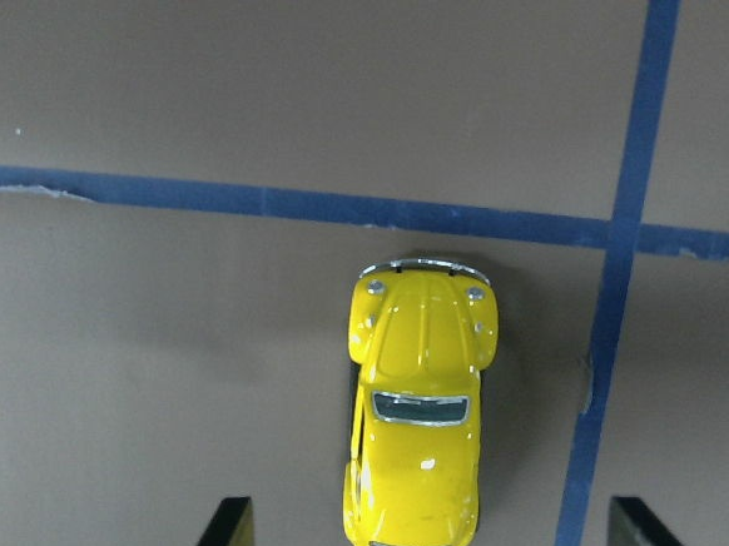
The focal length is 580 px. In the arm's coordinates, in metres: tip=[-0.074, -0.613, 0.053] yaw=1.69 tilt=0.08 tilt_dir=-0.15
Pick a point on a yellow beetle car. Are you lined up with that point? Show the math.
Yellow beetle car: at (423, 313)
Where the gripper would land: (424, 482)
Offset right in the picture ≈ 0.001 m
Offset up in the picture ≈ 0.050 m
Picture right, in the arm's axes = (cos(yaw), sin(yaw)) = (cos(1.69), sin(1.69)) = (-0.119, 0.993)
Picture up, in the arm's axes = (-sin(yaw), cos(yaw)) = (-0.993, -0.119)
Move = offset right × picture right + offset up × picture up = 0.001 × (-0.119, 0.993) + 0.050 × (-0.993, -0.119) = (-0.050, -0.005) m
Target = tip + move = (-0.074, -0.613) + (-0.050, -0.005) = (-0.124, -0.618) m
Length of the move = √((-0.050)² + (-0.005)²) = 0.050 m
Lined up (within 0.02 m)? 0.050 ≥ 0.02, so no
